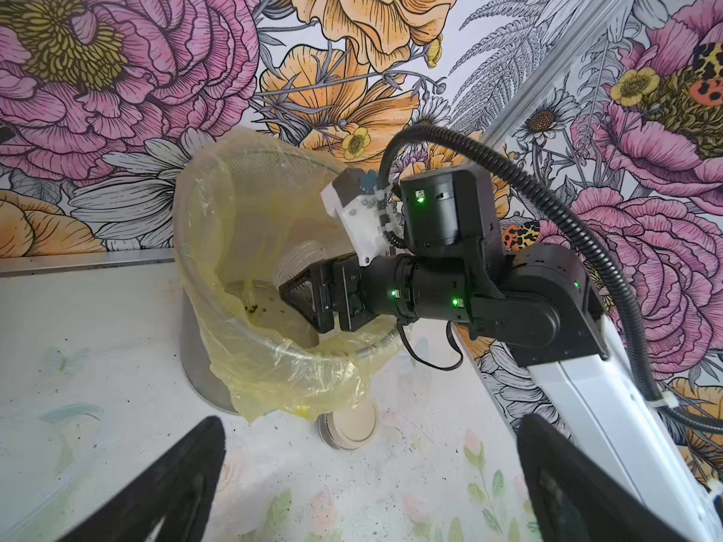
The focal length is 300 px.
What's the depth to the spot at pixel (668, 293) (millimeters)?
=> ~500 millimeters
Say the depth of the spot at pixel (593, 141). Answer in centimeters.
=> ~56.1 centimeters
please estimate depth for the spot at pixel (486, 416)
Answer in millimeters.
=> ~668 millimeters
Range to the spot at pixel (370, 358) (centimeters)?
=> ~27.5 centimeters
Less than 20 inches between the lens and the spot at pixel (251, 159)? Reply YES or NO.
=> YES
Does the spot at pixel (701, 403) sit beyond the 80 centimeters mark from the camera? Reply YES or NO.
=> NO
